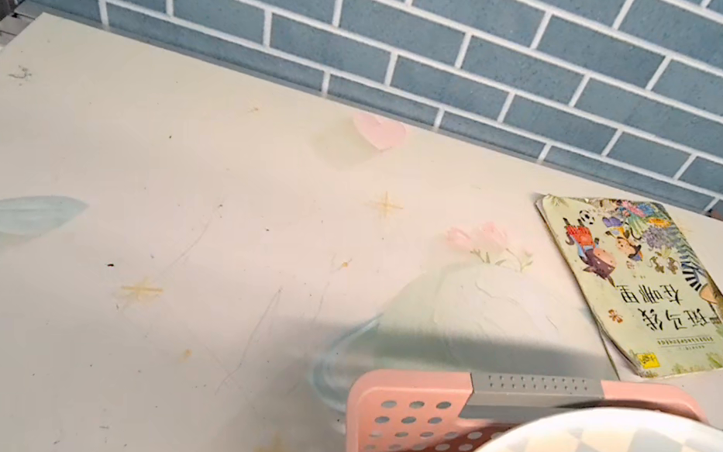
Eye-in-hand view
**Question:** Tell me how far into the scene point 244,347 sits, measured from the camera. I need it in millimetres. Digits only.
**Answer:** 342

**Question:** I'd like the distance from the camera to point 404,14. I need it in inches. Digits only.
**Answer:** 19.6

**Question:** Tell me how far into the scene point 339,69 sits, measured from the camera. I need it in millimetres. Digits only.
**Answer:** 548

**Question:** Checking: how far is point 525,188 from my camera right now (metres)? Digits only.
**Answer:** 0.501

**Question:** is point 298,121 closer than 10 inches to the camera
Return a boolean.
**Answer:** False

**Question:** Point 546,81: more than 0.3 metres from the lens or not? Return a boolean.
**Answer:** True

